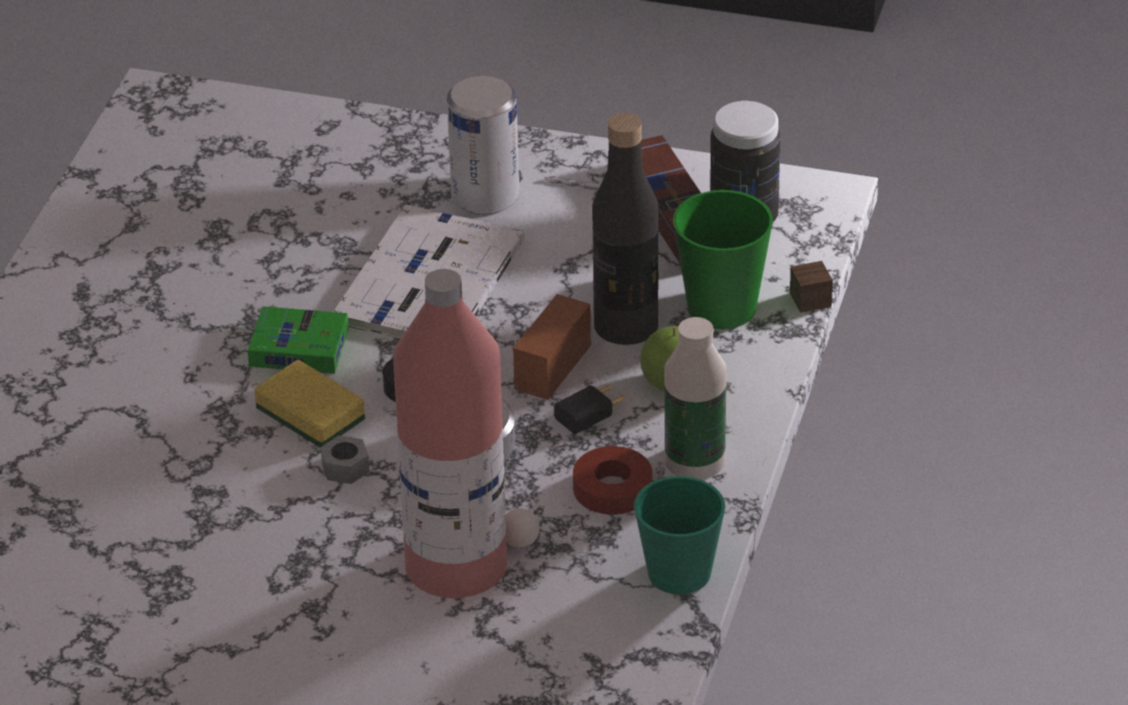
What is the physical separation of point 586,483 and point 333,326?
12.62 inches

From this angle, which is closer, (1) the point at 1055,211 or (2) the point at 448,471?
(2) the point at 448,471

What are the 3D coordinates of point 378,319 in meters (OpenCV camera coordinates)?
(-0.172, -0.031, 3.539)

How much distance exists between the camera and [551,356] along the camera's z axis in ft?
11.284

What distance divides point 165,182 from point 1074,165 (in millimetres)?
1852

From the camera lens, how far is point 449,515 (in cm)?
320.1

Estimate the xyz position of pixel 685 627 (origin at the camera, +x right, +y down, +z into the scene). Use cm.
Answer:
(10.2, 23.3, 322.8)

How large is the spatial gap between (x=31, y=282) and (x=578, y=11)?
203.7cm

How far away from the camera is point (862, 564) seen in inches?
181.37

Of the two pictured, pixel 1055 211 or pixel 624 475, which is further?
pixel 1055 211

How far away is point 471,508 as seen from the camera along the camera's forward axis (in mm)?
3201

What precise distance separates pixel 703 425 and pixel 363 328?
383mm

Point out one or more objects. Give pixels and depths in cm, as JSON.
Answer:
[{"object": "book", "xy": [422, 252], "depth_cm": 361.6}, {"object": "block", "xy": [552, 346], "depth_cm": 344.4}]

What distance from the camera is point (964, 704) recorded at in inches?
173.98

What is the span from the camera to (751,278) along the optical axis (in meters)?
3.500

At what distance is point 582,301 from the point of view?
11.463ft

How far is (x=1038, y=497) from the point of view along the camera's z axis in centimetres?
469.6

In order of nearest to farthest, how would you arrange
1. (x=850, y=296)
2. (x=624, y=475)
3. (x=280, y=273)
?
1. (x=624, y=475)
2. (x=280, y=273)
3. (x=850, y=296)
